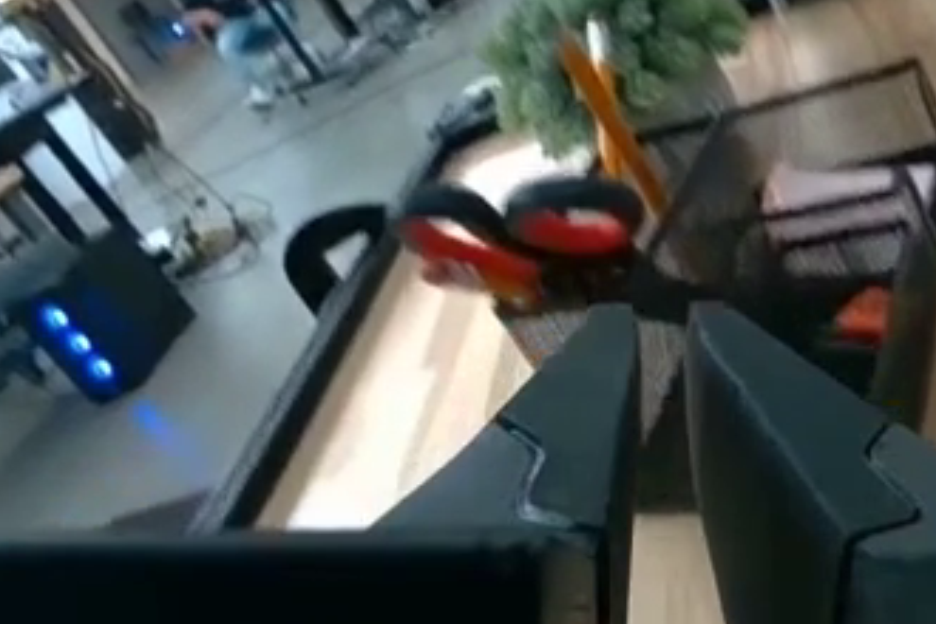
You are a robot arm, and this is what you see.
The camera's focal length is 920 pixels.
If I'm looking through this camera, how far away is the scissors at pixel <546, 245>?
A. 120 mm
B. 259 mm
B. 259 mm
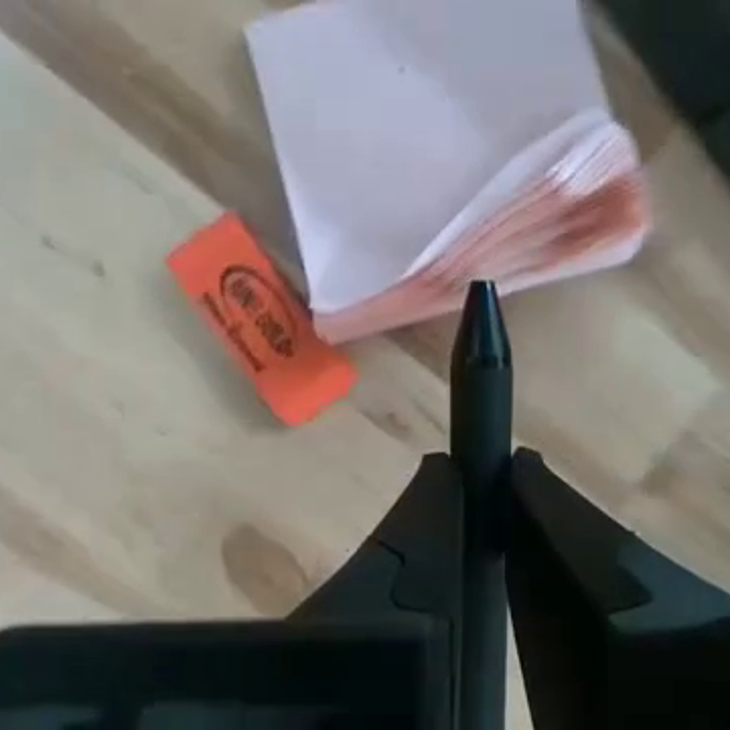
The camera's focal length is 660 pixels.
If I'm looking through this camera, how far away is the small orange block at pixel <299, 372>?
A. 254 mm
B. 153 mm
B. 153 mm
